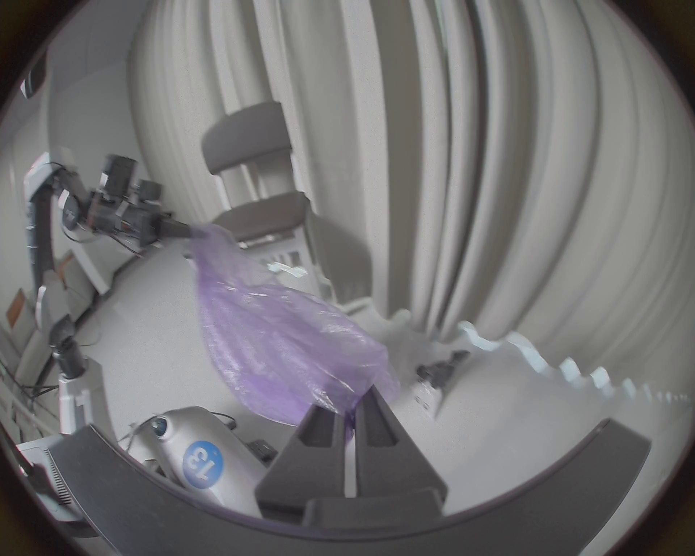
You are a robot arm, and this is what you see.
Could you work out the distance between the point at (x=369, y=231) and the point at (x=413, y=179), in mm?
220 mm
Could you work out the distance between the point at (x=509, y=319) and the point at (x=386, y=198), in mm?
520 mm
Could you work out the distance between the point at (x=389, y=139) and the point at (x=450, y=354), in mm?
652 mm
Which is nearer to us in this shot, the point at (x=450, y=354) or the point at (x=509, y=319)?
the point at (x=509, y=319)
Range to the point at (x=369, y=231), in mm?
596 mm
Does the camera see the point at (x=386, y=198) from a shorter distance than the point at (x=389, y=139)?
no
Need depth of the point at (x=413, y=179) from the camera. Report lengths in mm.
421 mm
